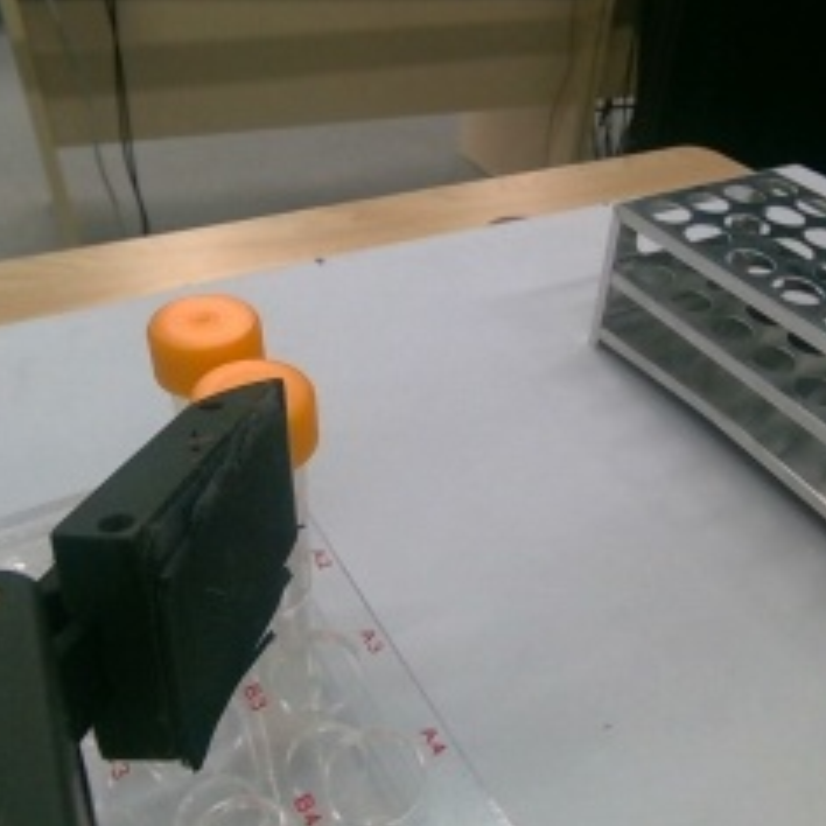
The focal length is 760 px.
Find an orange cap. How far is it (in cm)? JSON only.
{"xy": [204, 334], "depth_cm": 13.9}
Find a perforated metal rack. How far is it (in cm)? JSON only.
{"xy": [778, 302], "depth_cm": 27.0}
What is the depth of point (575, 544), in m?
0.270
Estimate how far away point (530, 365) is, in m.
0.350
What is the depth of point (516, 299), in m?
0.394
